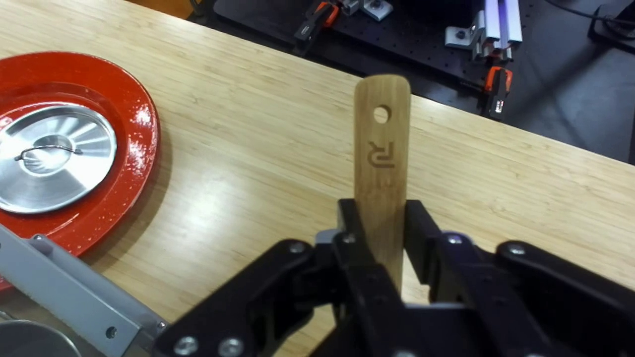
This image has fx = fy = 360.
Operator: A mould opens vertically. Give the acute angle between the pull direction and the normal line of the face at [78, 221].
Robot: 26 deg
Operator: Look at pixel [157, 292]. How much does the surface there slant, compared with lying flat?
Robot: 0 deg
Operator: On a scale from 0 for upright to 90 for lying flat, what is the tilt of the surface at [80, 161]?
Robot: 88 deg
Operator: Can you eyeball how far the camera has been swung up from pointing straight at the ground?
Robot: 28 deg
